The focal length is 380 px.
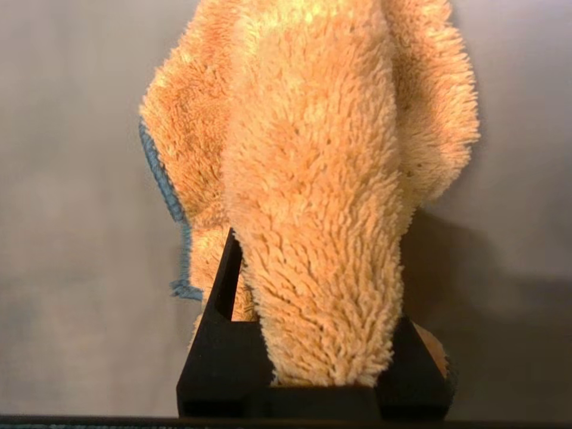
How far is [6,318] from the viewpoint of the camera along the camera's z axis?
167 mm

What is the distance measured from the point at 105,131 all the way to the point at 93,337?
93mm

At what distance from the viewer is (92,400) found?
165mm

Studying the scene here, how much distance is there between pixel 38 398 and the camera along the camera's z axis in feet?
0.532

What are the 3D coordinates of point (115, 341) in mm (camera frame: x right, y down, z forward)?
(-78, 58, 171)

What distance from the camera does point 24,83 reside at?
0.160 meters

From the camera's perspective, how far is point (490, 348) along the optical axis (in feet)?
0.501

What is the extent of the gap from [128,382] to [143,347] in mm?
18

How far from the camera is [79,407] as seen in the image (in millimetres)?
163

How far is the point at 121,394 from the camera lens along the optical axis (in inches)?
6.72

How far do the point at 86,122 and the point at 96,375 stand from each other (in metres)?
0.114

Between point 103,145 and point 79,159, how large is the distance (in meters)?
0.013

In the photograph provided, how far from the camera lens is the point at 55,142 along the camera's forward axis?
0.536 ft

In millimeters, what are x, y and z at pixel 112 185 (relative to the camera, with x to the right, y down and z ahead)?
(-77, -13, 165)

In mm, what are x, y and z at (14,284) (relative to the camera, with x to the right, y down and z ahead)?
(-128, 33, 171)

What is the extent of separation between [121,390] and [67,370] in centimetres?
2.6

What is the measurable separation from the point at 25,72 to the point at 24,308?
10.6 centimetres

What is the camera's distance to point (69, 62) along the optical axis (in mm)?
156
